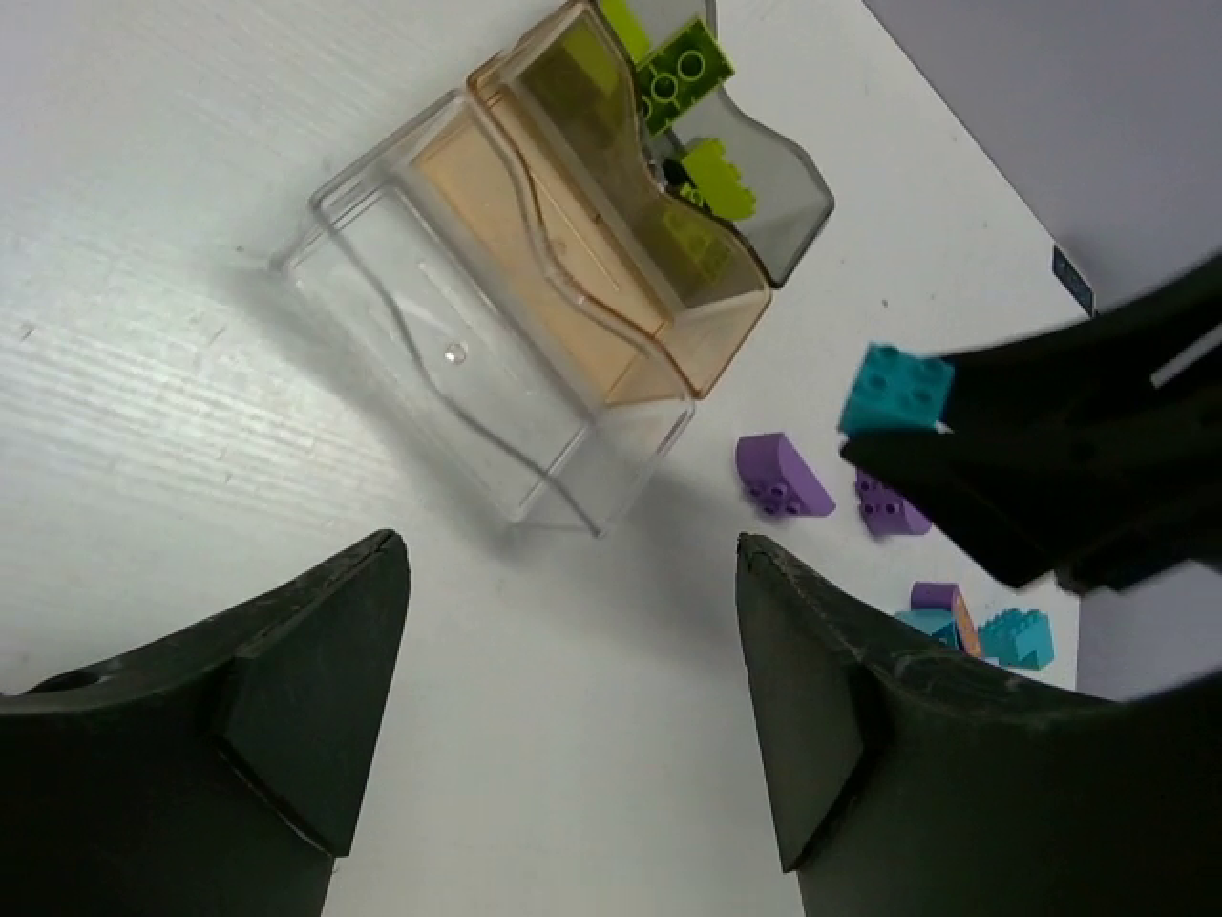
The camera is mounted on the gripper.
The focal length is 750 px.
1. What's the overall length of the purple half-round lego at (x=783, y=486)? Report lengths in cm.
5.3
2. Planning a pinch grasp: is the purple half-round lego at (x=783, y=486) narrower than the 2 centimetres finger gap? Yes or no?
No.
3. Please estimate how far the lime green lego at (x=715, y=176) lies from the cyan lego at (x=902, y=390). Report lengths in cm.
18.7
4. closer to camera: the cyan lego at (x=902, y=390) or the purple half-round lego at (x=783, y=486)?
cyan lego
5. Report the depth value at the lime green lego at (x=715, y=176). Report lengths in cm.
39.7
